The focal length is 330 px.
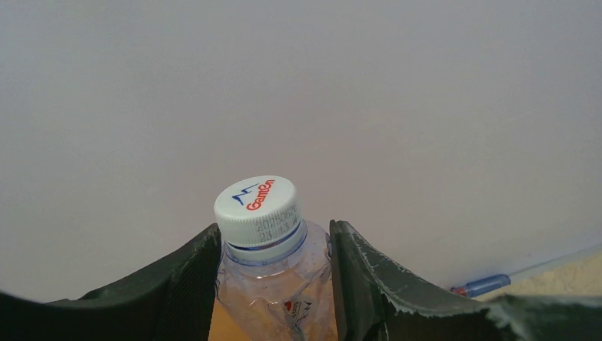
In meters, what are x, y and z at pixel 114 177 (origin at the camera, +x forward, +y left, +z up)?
(0.331, 0.189, -0.007)

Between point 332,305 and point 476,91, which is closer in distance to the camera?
point 332,305

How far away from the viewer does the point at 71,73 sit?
0.285 m

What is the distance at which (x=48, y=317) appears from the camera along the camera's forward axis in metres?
0.040

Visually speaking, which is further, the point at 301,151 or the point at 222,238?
the point at 301,151

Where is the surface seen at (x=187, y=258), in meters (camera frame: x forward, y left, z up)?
(0.098, 0.034, -0.026)

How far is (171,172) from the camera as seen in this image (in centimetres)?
33.7

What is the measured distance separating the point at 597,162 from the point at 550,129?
0.312ft

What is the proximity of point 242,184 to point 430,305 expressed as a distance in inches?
3.82

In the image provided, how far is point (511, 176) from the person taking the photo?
401 mm

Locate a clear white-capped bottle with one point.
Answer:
(275, 295)

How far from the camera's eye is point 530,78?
0.348 metres

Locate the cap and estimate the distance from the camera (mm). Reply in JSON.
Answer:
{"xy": [257, 205], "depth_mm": 127}

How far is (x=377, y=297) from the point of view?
78 millimetres

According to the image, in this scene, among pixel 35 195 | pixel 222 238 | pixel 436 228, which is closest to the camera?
pixel 222 238

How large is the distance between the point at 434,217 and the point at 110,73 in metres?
0.385

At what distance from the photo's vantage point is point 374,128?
34.8cm

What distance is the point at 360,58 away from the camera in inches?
12.39

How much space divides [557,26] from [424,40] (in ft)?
0.456
